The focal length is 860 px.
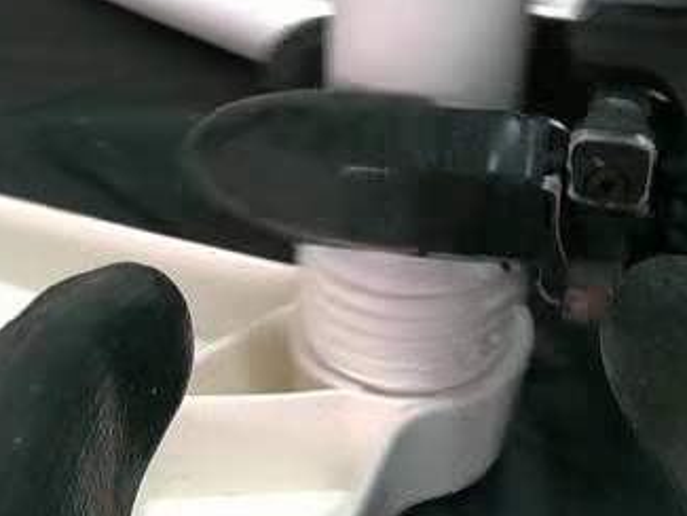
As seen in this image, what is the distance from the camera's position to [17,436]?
0.06m

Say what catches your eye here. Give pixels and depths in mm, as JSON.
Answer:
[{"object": "socket", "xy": [453, 426], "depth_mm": 179}]

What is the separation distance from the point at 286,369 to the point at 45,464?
14.3 centimetres

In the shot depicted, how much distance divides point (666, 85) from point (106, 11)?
0.36m

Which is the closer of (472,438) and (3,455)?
(3,455)

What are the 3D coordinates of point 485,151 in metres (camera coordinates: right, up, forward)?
(0.023, 0.017, 0.137)

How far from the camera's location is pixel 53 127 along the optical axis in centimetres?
32.8

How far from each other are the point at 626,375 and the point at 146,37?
0.36 m

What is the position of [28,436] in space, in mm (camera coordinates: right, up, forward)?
(-23, -13, 63)

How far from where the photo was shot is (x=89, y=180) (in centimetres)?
29.4

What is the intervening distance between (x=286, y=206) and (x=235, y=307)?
0.07 metres

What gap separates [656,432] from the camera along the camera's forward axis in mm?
90

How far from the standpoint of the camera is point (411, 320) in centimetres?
16.9

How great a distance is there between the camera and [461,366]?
0.18 m

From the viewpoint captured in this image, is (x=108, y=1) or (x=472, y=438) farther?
(x=108, y=1)

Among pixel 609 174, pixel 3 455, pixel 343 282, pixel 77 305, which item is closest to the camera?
pixel 3 455

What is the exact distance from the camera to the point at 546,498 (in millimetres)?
183

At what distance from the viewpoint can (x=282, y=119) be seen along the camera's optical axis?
0.16m
